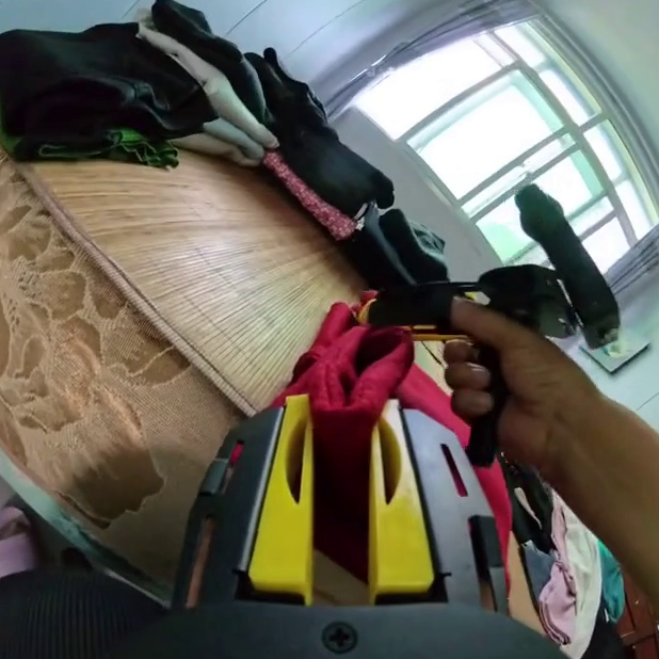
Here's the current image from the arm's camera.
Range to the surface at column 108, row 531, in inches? 7.4 in.
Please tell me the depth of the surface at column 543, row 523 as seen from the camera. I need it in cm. 74.2 cm.
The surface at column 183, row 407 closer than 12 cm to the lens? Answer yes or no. No.
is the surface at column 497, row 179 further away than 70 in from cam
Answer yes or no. Yes.
